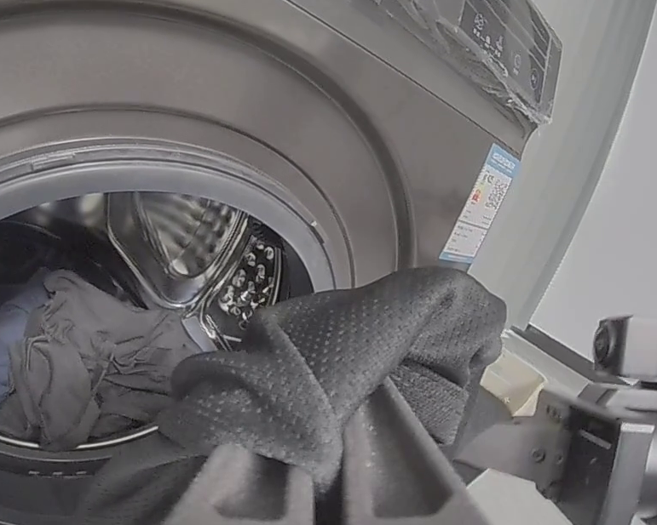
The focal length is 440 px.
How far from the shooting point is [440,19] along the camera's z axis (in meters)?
0.240

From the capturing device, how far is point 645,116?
1.973m

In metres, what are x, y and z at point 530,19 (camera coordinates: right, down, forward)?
(0.179, -0.198, 0.319)

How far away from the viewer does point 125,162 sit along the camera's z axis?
0.629ft

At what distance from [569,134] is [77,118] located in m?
1.946

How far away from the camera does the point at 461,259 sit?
1.379 feet

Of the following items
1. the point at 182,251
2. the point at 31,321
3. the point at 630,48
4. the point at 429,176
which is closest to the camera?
the point at 429,176

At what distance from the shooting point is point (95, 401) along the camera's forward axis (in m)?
0.397

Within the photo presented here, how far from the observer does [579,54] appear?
147.1 cm

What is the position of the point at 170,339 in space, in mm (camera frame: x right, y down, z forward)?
(-169, 90, 481)

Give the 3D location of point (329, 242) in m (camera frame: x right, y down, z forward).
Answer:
(0.001, -0.013, 0.302)

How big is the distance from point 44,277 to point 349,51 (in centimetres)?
36.3

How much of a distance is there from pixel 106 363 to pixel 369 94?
358 millimetres

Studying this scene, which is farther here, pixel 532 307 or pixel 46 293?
pixel 532 307

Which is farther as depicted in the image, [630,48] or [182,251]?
[630,48]

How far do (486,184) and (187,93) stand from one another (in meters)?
0.283

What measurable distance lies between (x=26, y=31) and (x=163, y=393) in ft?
1.296

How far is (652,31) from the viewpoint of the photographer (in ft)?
6.281

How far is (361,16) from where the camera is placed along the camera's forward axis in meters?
0.215

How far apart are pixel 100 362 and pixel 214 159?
0.292 meters

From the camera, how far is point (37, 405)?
34.4 centimetres

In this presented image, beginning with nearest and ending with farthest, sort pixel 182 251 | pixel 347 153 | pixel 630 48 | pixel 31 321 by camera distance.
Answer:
pixel 347 153 → pixel 31 321 → pixel 182 251 → pixel 630 48
